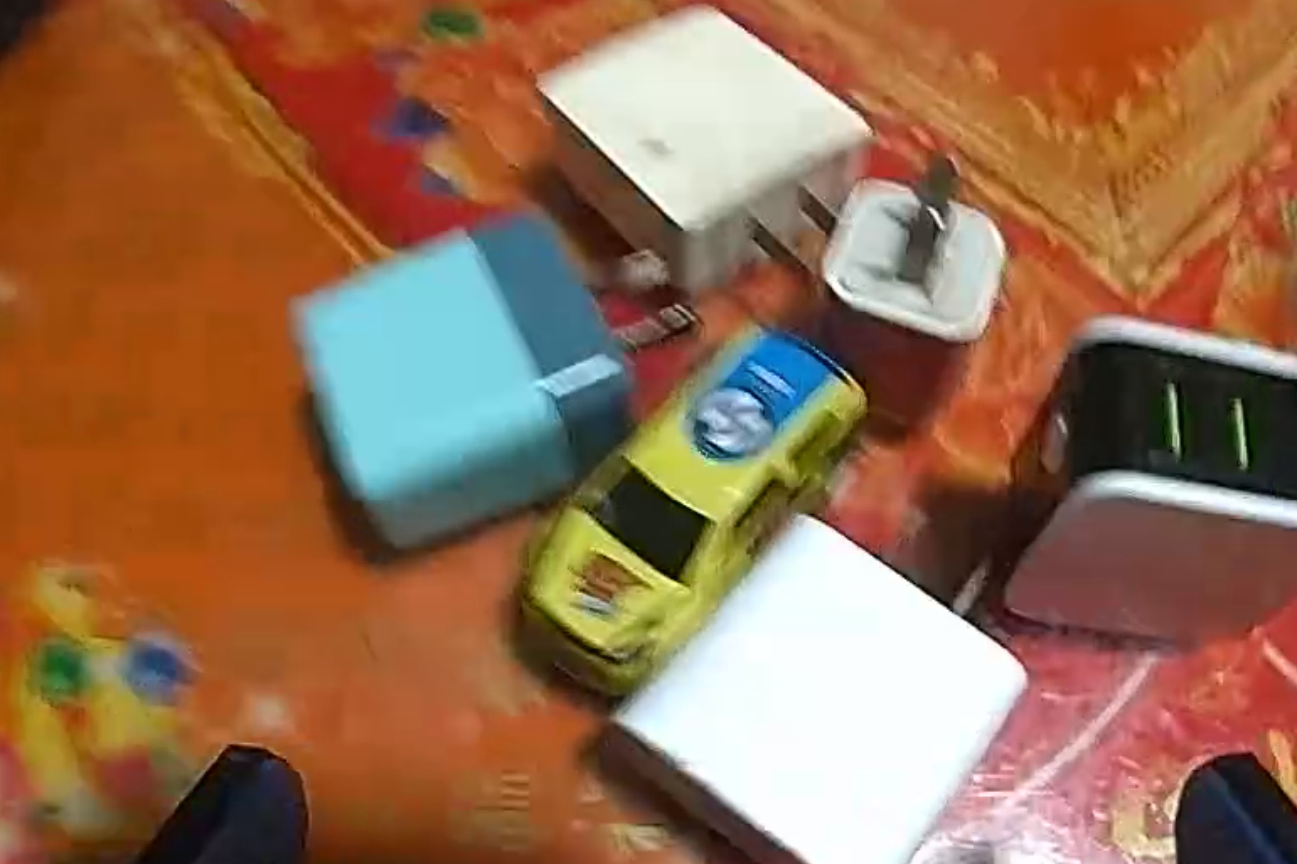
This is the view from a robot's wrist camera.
<question>Taking the black-and-white charger at 1195,474 as the fixed target, in which direction, right or left, must the yellow toy car travel within the frame?</question>
<answer>right</answer>
<question>which way should the small white plug move sideways to be horizontally centered in the image? one word please.</question>
<answer>left</answer>
<question>From what you can see, is the light blue charger at 452,391 too wide to fit between fingers opened to 100 mm?</question>
<answer>no</answer>
<question>Which way along the image's horizontal axis does the light blue charger at 452,391 need to go to meet the large white charger at 703,145? Reply with left or right.</question>
<answer>right</answer>
<question>When the flat white block at 812,711 is moved to the yellow toy car, is the motion up or down in the image?</question>
<answer>up</answer>
<question>With the flat white block at 812,711 as the goal, is the required motion of the black-and-white charger at 1195,474 to the left or to the right in the image?</question>
<answer>left</answer>
